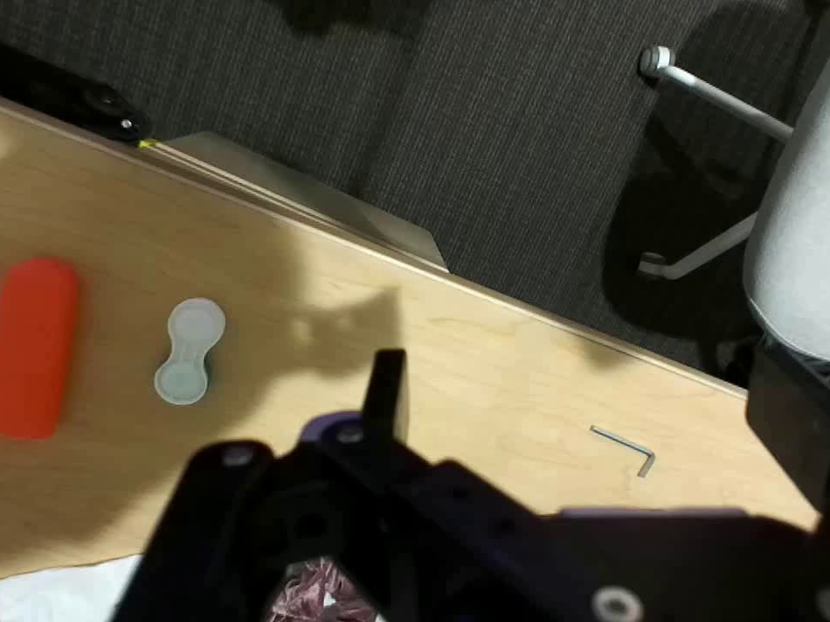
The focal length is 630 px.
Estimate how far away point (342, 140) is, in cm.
109.0
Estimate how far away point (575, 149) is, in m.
1.166
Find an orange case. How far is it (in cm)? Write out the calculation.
Location: (28, 352)
Edges: (10, 435), (50, 258)
Apparent span = √((50 - 10)² + (435 - 258)²) = 181 px
Physical span ≈ 10.6 cm
Distance from the camera = focal length × physical span / apparent span = 630 × 10.6 / 181 = 36.9 cm
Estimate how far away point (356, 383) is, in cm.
41.2
